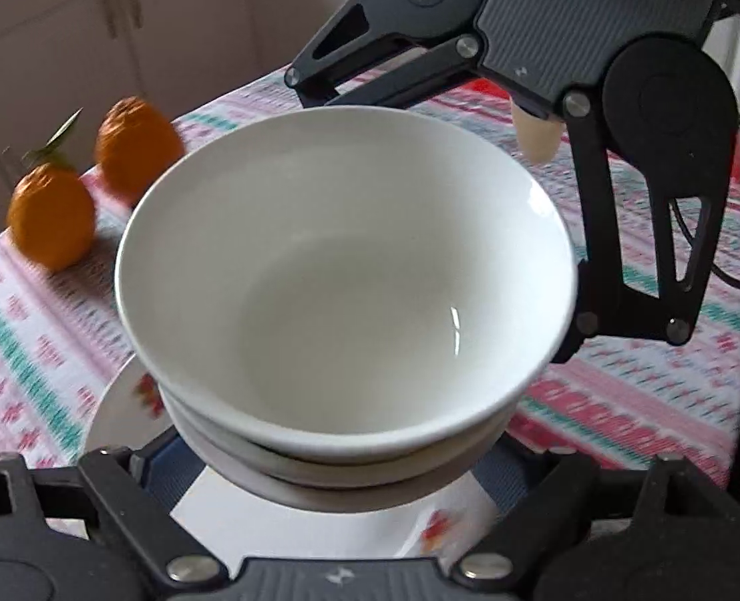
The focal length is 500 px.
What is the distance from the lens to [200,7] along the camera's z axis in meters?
1.01

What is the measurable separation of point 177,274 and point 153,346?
0.03m

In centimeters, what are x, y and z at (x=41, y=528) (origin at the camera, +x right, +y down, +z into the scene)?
(-4.9, 3.5, 5.7)

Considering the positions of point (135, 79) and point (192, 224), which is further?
point (135, 79)

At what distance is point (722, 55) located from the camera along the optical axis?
0.64m

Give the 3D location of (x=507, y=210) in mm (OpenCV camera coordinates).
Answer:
(38, -25, 132)

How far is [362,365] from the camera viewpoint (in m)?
0.14

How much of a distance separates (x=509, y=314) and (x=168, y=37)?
1.17 metres

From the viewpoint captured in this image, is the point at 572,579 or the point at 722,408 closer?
the point at 572,579

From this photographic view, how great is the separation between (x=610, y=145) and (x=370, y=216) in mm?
80

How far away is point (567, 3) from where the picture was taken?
0.12 m

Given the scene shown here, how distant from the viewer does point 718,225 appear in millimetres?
113

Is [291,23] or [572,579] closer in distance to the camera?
[572,579]

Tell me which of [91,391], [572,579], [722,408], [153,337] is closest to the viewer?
[572,579]

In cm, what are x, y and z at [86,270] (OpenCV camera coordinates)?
(-22.5, -2.5, 35.0)

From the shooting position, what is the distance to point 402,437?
3.22 inches

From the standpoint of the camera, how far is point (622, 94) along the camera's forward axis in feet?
0.39

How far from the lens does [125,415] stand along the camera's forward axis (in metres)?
0.22

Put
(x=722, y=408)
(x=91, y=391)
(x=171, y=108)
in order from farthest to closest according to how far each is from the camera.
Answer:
(x=171, y=108) > (x=91, y=391) > (x=722, y=408)

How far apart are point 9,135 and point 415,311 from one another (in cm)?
100.1

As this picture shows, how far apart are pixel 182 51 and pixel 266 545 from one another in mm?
1171

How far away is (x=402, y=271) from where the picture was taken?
0.527 feet

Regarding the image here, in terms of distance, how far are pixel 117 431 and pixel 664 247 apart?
0.770 ft
